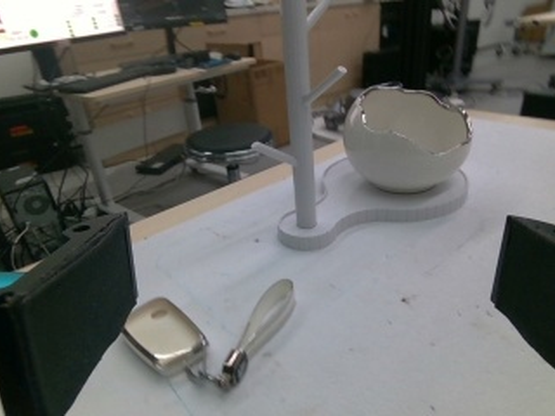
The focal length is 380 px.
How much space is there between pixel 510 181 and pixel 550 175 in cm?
5.2

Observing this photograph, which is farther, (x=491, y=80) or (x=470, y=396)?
(x=491, y=80)

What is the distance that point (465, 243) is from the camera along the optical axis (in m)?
0.344

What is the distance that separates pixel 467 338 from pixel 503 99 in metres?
3.442

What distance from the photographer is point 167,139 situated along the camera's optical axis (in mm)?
2057

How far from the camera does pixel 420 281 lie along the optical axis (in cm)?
30.4

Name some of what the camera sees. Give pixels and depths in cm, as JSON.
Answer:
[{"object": "key fob", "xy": [165, 335], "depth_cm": 26.2}]

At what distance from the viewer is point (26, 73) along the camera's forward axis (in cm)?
266.6

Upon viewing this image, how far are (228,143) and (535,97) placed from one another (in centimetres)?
153.6

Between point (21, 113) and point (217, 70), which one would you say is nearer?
point (217, 70)

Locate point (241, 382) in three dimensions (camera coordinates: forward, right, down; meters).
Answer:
(0.237, -0.022, 0.110)

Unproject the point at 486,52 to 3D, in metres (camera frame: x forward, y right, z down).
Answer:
(4.291, 2.398, -1.783)

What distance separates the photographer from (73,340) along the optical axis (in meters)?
0.065

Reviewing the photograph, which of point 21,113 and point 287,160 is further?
point 21,113

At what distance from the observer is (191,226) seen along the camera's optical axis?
0.419 m

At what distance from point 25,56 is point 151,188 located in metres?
1.517

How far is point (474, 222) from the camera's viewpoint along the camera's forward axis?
37.1 cm

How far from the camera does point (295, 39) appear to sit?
29.3 cm
